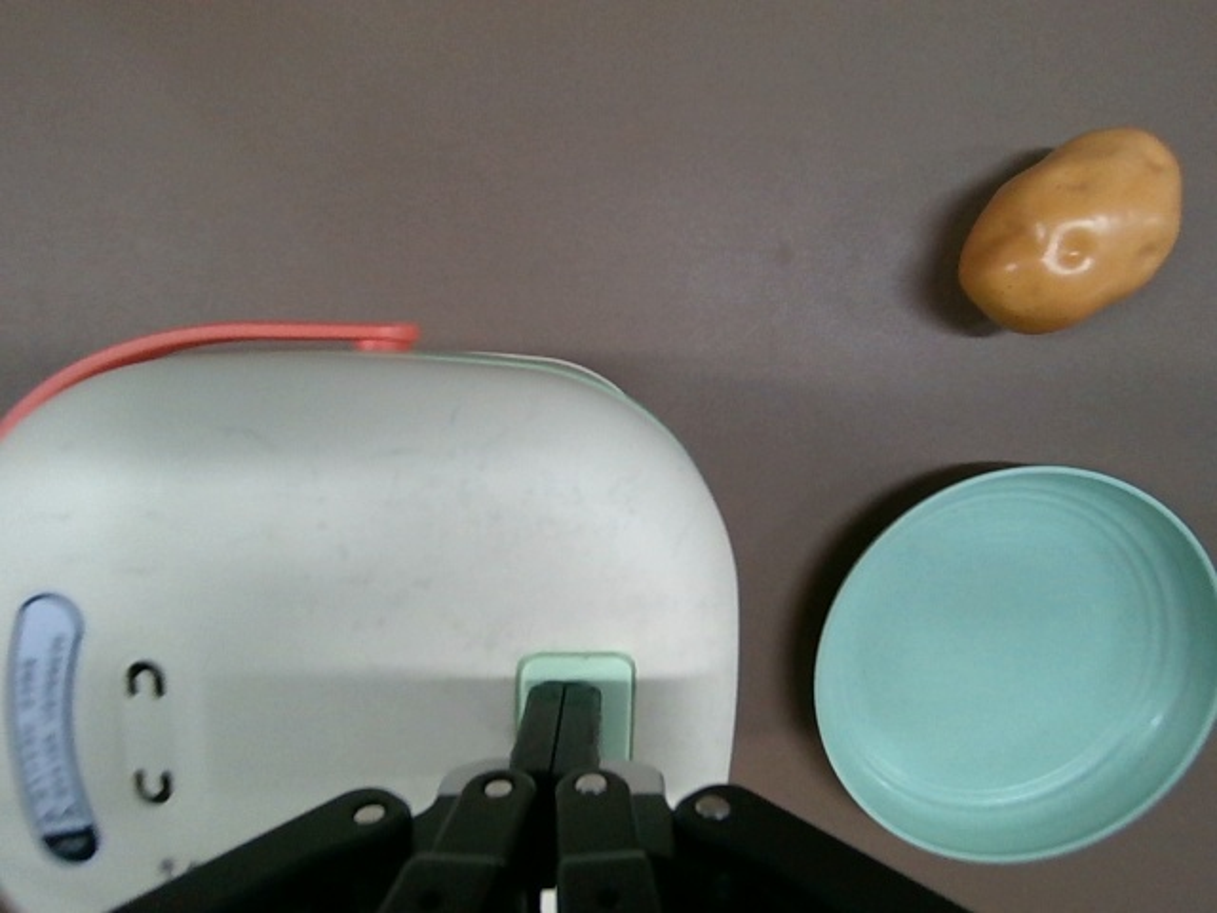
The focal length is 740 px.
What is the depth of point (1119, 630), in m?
0.356
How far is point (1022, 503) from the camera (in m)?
0.338
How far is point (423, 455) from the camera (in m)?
0.155
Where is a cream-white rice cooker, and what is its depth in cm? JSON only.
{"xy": [341, 573], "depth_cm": 15.4}
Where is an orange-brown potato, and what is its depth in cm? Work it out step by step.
Location: (1071, 229)
Edge pixels: (1031, 167), (1119, 300)
Size in pixels = √((1119 − 1031)² + (300 − 167)²) = 159 px
Real size ≈ 6.4 cm
Distance from the camera = focal length × real size ÷ size in pixels = 740 × 6.4 ÷ 159 = 29.8 cm
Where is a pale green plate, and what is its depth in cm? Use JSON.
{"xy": [1018, 657], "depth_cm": 35.7}
